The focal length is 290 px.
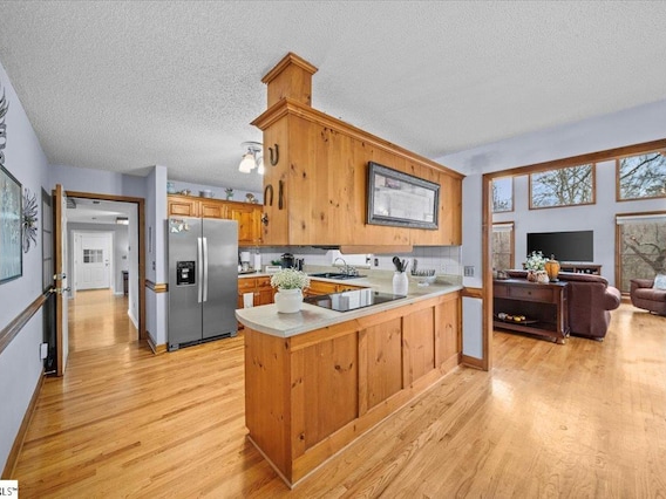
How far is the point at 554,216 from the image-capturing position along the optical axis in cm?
749

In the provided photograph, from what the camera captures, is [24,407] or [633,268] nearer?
[24,407]

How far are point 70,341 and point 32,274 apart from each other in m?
2.43

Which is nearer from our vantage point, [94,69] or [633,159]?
[94,69]

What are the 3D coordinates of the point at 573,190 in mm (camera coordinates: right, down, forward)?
(6030, -1479, 7269)

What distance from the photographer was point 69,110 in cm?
227

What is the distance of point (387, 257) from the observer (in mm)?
4083

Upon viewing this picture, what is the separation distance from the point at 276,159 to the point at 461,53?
1.20 meters

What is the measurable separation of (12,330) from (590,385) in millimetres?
4527

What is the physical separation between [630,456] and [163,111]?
13.1 feet

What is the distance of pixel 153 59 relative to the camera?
165 centimetres

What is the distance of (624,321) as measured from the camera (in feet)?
16.0

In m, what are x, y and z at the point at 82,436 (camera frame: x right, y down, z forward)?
(-1.77, 1.33, 2.09)

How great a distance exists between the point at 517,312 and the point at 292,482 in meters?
4.35

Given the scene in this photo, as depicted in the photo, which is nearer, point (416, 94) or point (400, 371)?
point (416, 94)

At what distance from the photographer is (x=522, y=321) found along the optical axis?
4.32 metres

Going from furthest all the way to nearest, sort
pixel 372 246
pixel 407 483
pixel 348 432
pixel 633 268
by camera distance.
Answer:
pixel 633 268 > pixel 372 246 > pixel 348 432 > pixel 407 483

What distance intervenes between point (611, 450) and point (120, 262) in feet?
35.9

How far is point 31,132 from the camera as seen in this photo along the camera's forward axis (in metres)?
2.52

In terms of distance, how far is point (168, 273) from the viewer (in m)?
3.83

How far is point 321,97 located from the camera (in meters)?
2.09

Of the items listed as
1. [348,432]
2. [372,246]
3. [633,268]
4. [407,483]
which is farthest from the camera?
[633,268]

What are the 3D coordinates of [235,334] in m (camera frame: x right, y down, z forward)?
(-1.46, 1.28, 4.41)
